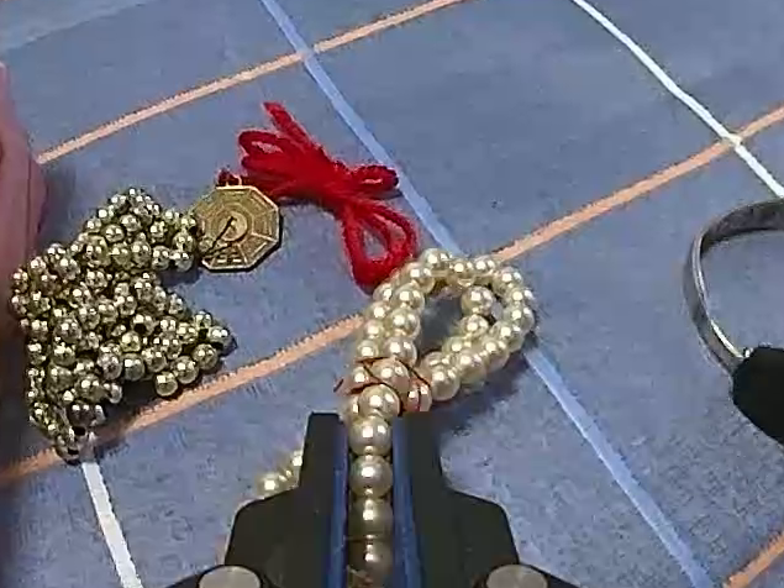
1. If the octagonal brass pendant were slid sideways to the nearer side edge of the photo, which edge would it reach, left or right? Return JSON.
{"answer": "left"}
2. Turning the image 90 degrees counterclockwise, in which half would the octagonal brass pendant land, top or bottom? Return JSON.
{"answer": "bottom"}
